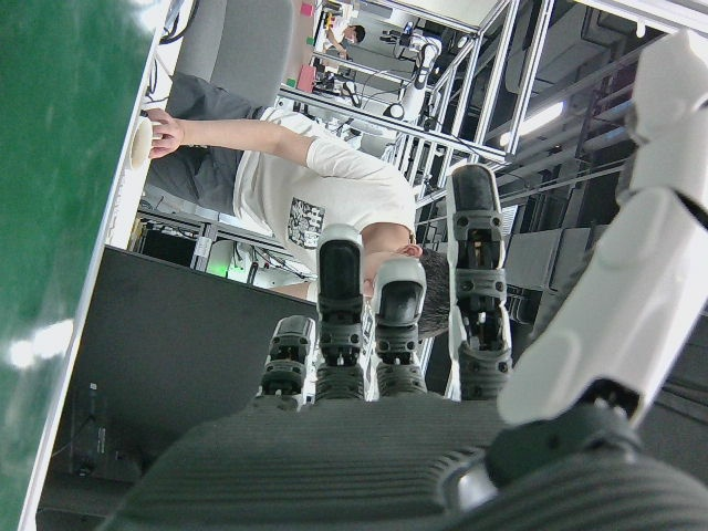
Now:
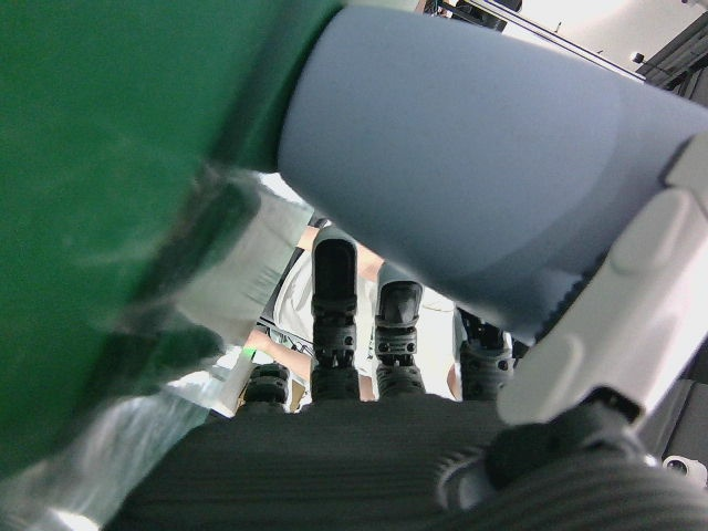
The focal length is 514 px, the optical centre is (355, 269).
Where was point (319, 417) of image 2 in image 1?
on the gripper
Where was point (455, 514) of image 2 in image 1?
on the gripper
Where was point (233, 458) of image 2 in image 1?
on the gripper
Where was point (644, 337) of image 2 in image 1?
moved
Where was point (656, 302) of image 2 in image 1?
moved
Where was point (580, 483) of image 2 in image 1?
on the gripper
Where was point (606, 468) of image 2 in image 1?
on the gripper
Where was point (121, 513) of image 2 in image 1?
on the gripper
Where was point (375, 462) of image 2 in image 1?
on the gripper
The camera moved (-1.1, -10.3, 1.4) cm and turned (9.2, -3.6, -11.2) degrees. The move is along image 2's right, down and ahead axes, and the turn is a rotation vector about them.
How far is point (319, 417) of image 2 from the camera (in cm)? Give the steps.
Match in image 1: it moves with the camera, so can't triangulate
Estimated depth ≈ 10.3 cm
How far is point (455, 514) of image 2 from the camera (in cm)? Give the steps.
Match in image 1: it moves with the camera, so can't triangulate
Estimated depth ≈ 7.3 cm
